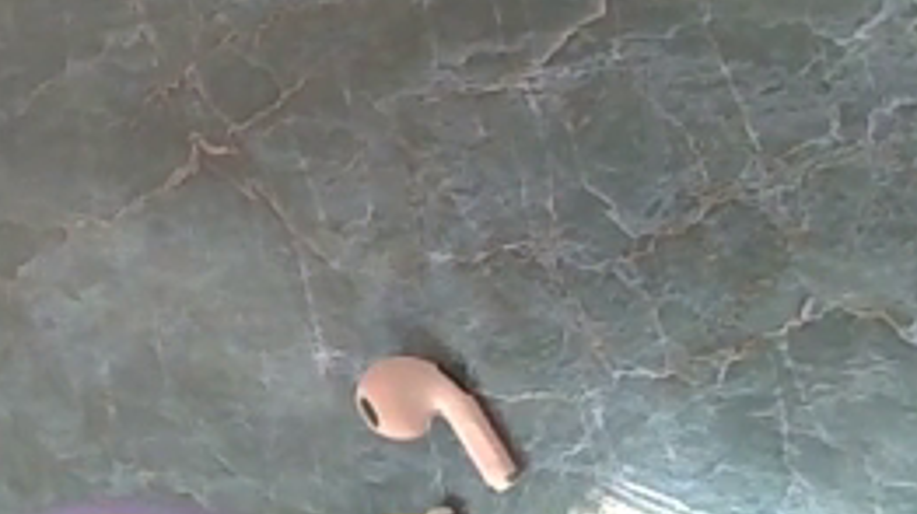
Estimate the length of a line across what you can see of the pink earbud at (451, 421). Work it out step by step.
True span ≈ 2.9 cm
Opposite edges: (361, 376), (505, 448)
Span in the image = sqrt((505 - 361)^2 + (448 - 376)^2) = 161 px
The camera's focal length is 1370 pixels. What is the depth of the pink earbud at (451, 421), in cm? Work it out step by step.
Depth = focal length * true span / span in the image = 1370 * 2.9 / 161 = 24.7 cm
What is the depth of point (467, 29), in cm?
24.7
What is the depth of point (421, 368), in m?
0.255
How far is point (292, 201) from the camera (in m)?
0.282
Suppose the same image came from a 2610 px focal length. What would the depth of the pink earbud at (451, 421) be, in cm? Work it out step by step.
Depth = focal length * true span / span in the image = 2610 * 2.9 / 161 = 47.0 cm
